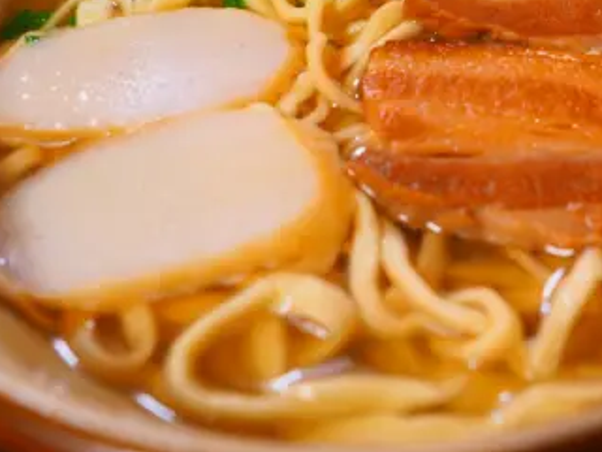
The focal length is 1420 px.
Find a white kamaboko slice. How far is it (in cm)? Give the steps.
Pixel: (177, 209)
Edge pixels: (4, 243), (343, 176)
Apparent size = sqrt((343 - 4)^2 + (243 - 176)^2) = 346 px
Real size: about 6.1 cm
Distance = focal length * real size / apparent size = 1420 * 6.1 / 346 = 25.0 cm
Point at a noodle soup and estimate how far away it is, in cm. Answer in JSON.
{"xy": [394, 136], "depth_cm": 26.0}
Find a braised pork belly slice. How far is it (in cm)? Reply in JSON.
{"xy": [587, 198], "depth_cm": 24.7}
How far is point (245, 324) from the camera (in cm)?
24.3
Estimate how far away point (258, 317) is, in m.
0.243
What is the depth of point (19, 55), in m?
0.279
